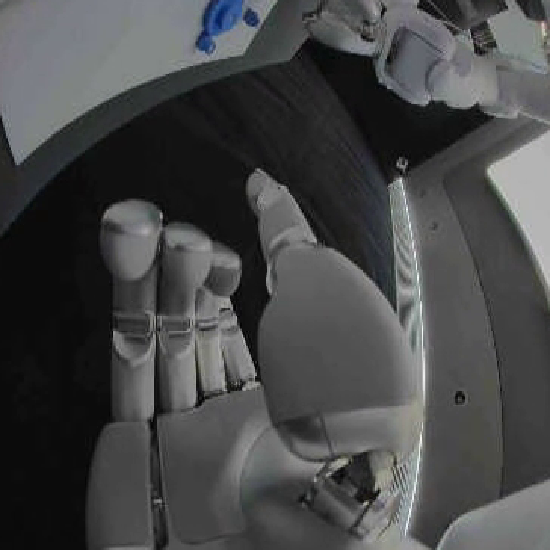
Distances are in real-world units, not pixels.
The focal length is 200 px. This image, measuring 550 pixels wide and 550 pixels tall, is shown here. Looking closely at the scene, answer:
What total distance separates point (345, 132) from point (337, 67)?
42.15 inches

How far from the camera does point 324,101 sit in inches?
75.25

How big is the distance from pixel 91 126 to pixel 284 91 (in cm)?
159.0

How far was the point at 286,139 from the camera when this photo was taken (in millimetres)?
1124

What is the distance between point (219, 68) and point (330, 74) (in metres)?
3.026

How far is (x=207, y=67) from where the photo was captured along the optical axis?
0.852 ft

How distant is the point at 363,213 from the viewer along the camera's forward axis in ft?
5.383

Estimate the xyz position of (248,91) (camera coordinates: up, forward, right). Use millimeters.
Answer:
(871, 1013, -143)

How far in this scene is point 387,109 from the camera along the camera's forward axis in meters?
2.365

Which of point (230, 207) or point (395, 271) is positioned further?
point (395, 271)

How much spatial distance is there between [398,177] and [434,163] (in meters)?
0.624

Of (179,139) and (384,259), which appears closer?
(179,139)

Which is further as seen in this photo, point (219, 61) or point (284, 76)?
point (284, 76)

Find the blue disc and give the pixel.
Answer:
(222, 11)

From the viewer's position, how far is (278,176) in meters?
0.971

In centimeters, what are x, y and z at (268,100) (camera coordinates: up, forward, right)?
(89.7, 112.7, -3.0)

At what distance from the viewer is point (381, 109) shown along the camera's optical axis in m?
2.393

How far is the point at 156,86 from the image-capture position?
0.194 m
